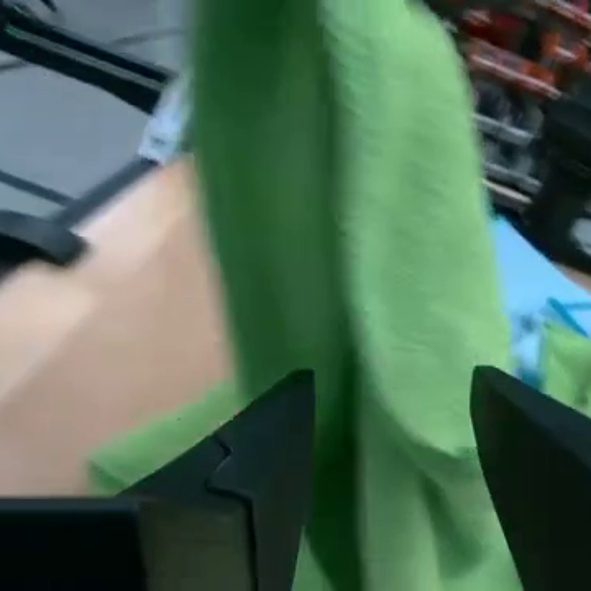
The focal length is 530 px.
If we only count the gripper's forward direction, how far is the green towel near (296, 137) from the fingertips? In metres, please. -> 0.033 m.
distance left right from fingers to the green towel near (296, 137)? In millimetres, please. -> Left by 21 mm.
